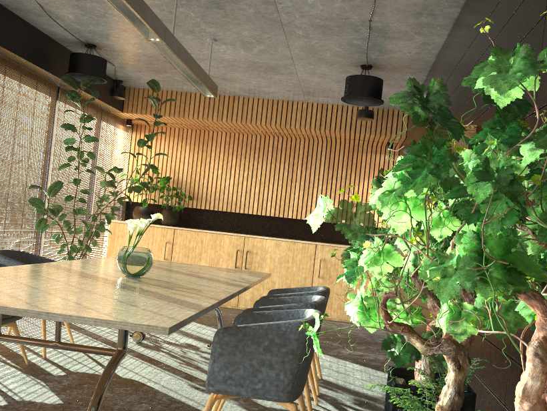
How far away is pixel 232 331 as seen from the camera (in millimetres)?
3518

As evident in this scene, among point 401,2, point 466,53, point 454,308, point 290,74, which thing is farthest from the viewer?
point 290,74

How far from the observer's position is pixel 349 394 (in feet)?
17.6

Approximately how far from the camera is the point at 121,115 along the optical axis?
398 inches

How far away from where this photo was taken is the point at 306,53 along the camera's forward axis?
6911 millimetres

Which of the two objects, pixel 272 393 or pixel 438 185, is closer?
pixel 438 185

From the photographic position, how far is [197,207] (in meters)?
10.8

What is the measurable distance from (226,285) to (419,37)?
3.14m

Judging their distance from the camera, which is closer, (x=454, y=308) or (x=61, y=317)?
(x=454, y=308)

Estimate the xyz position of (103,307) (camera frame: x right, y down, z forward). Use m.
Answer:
(-0.93, 0.56, 3.23)

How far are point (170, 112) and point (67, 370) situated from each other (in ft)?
17.8

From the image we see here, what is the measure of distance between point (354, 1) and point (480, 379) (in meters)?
3.46

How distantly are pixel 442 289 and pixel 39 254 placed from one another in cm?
796

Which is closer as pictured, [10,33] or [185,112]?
[10,33]

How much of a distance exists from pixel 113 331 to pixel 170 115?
4.00 metres

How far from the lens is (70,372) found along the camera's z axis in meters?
5.17

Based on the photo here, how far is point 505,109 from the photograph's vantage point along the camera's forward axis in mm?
1286

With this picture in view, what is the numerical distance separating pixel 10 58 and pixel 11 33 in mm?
409

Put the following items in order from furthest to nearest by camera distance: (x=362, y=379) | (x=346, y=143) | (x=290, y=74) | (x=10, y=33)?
1. (x=346, y=143)
2. (x=290, y=74)
3. (x=10, y=33)
4. (x=362, y=379)

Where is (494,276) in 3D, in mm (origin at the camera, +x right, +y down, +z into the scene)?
(430, 138, 1139)

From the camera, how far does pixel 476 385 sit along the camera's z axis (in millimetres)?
3143

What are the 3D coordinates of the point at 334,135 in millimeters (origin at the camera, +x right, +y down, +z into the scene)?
(1006, -1153, 9827)

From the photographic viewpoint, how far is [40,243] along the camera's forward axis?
319 inches
